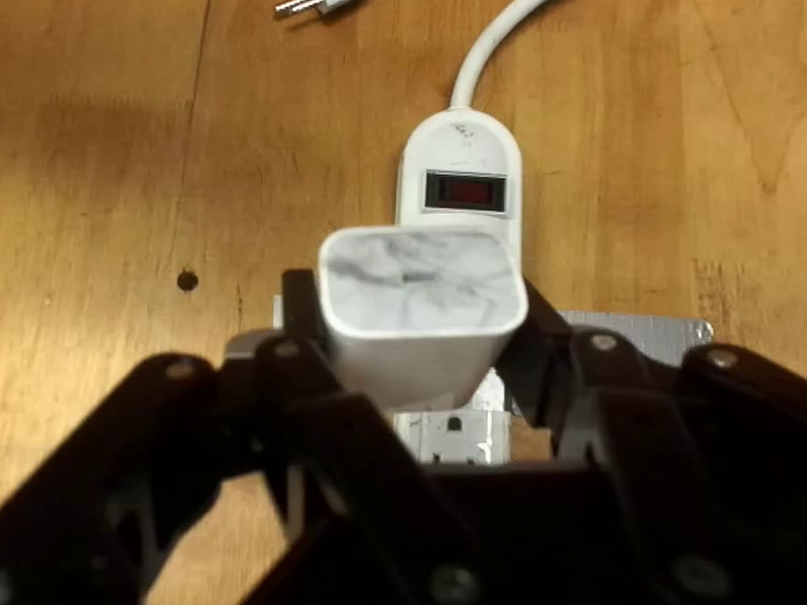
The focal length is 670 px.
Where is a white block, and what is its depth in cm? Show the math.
Position in the image: (420, 282)
Edges: (322, 321), (525, 314)
Size in pixels = √((525 - 322)² + (321 - 314)²) = 203 px
Actual size ≈ 4.3 cm
Distance = focal length · actual size / size in pixels = 670 · 4.3 / 203 = 14.2 cm
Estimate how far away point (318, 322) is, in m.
0.14
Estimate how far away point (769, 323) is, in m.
0.29
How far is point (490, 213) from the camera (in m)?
0.27
